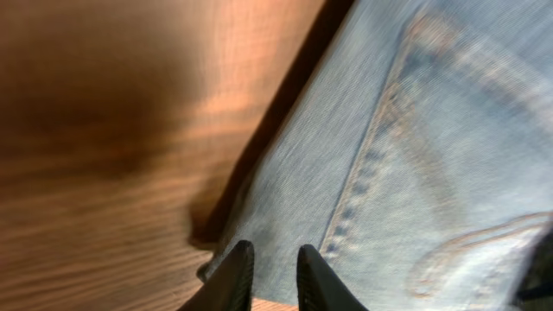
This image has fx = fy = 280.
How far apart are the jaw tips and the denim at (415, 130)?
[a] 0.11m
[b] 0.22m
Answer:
a
